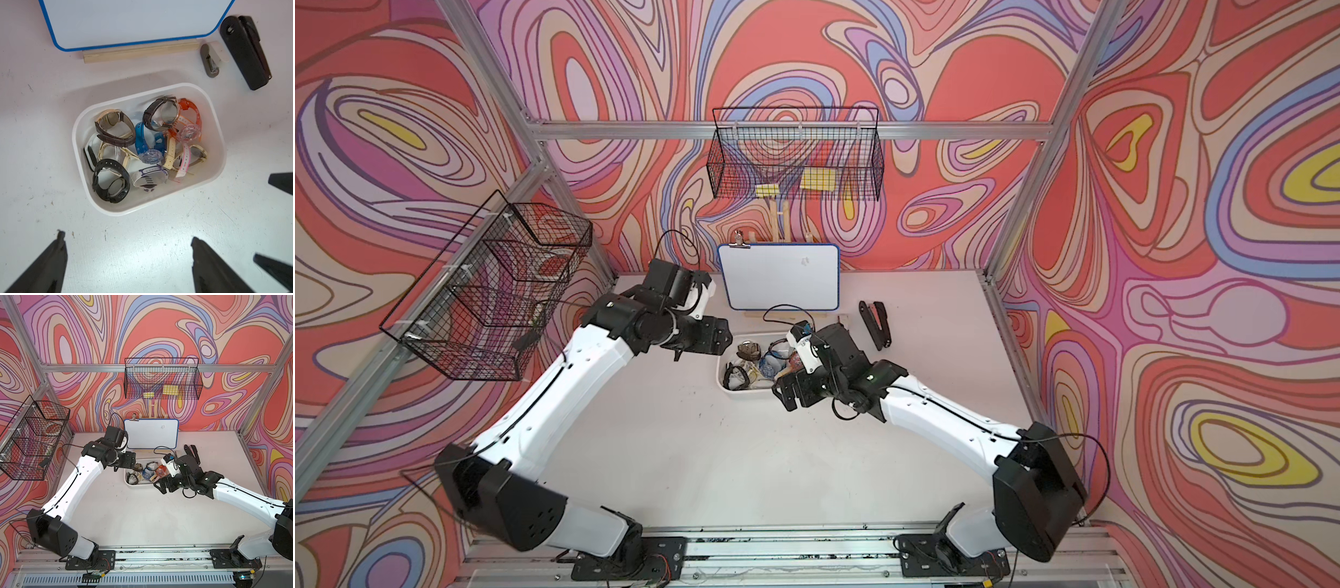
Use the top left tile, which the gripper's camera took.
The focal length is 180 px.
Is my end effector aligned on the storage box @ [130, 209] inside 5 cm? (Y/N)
N
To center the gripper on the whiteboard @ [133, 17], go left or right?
right
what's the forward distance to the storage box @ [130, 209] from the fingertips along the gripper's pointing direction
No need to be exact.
14 cm
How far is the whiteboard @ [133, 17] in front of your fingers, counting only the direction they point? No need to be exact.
26 cm
